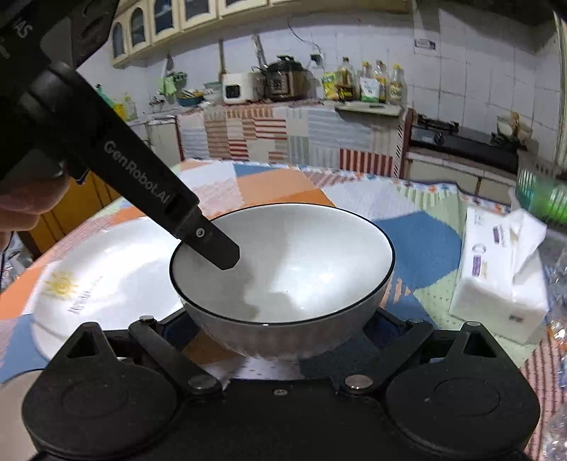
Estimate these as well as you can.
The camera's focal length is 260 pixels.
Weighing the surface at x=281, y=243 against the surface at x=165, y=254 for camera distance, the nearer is the surface at x=281, y=243.
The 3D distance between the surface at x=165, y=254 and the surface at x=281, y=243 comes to 156 mm.
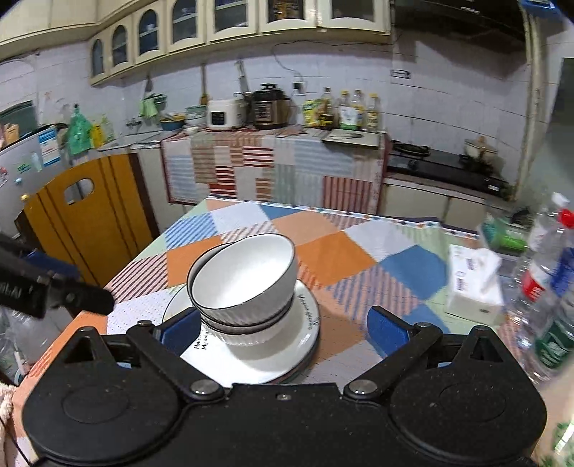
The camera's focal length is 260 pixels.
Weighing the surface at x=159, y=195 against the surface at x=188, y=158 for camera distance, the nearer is the surface at x=188, y=158.
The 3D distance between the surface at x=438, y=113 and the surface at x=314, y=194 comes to 966 mm.
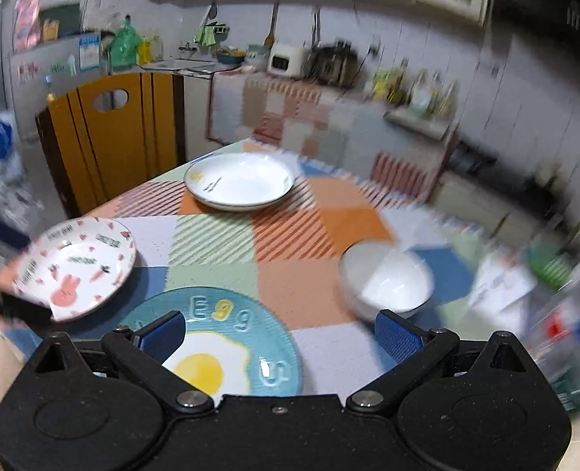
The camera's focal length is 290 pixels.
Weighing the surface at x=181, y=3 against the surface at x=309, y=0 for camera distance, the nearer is the surface at x=309, y=0.
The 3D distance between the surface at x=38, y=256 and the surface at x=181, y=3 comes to 2555 mm.
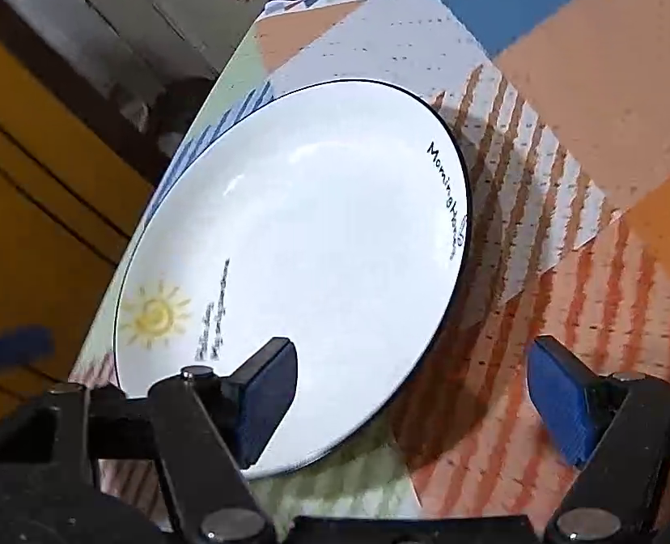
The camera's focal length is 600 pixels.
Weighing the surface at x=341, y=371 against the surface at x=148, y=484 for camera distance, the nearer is the surface at x=341, y=371.
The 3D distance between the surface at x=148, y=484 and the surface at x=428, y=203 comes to 204 mm.
